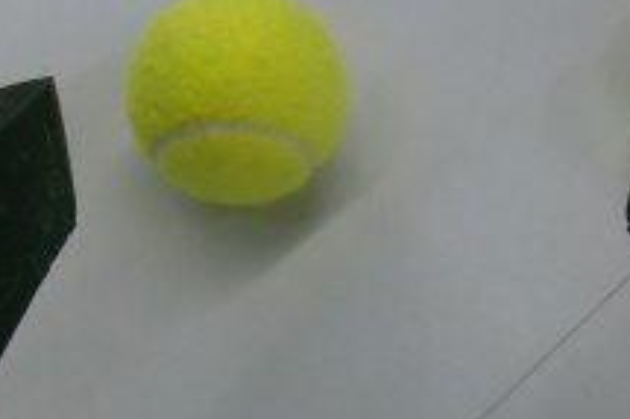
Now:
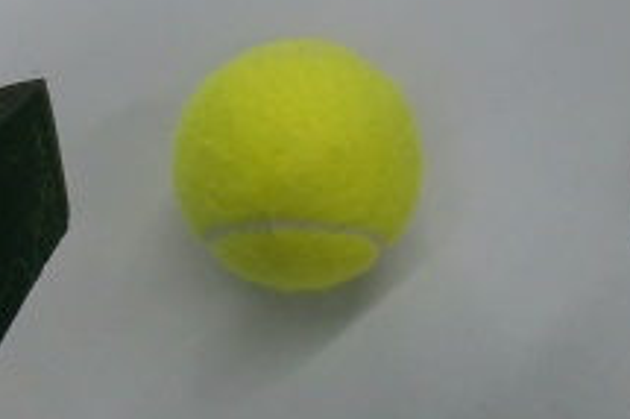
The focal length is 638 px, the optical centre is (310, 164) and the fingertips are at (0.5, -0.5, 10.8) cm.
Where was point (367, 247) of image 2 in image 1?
[294, 153]
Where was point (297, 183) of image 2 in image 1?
[225, 88]
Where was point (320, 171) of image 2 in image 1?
[246, 77]
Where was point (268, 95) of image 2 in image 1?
[201, 18]
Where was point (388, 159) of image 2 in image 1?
[308, 72]
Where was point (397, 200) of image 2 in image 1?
[318, 109]
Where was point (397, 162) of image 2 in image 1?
[317, 76]
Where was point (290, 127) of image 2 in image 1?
[219, 41]
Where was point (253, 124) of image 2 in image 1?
[188, 41]
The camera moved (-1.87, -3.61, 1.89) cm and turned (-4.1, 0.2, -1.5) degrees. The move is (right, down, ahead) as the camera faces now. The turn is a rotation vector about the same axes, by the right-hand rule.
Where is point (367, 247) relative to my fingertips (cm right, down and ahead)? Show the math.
In image 1: (294, 153)
Lens distortion: small
Corrected for the turn = (294, 153) rotated by (4.1, -0.2, 1.5) degrees = (293, 107)
Disparity in y = 107 − 247 = -140 px
Pixels from centre = 107 − 164 = -57 px
Depth = (focal length × move down − pixels from centre × move ahead) ÷ disparity = (638 × (-3.61) − (-57) × 1.89) ÷ (-140) = (-2303.18 − (-107.73)) ÷ (-140) = -2195.45 ÷ (-140) = 15.7 cm
Right of the camera = (x − centre x) × depth ÷ focal length = (367 − 310) × 15.7 ÷ 638 = 1.4 cm
Down from the camera = (y − centre y) × depth ÷ focal length = (247 − 164) × 15.7 ÷ 638 = 2.0 cm
From the fingertips = (right, down, depth) − fingertips = (1.4, 2.0, 15.7) − (0.5, -0.5, 10.8) = (0.9, 2.5, 4.9) cm
Between the fingers? no
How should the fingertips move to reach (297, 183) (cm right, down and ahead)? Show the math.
In image 1: (225, 88)
Lens distortion: small
Corrected for the turn = (225, 88) rotated by (4.1, -0.2, 1.5) degrees = (224, 39)
Disparity in y = 39 − 183 = -144 px
Pixels from centre = 39 − 164 = -125 px
Depth = (focal length × move down − pixels from centre × move ahead) ÷ disparity = (638 × (-3.61) − (-125) × 1.89) ÷ (-144) = (-2303.18 − (-236.25)) ÷ (-144) = -2066.93 ÷ (-144) = 14.4 cm
Right of the camera = (x − centre x) × depth ÷ focal length = (297 − 310) × 14.4 ÷ 638 = -0.3 cm
Down from the camera = (y − centre y) × depth ÷ focal length = (183 − 164) × 14.4 ÷ 638 = 0.4 cm
From the fingertips = (right, down, depth) − fingertips = (-0.3, 0.4, 14.4) − (0.5, -0.5, 10.8) = (-0.8, 0.9, 3.6) cm
Between the fingers? no
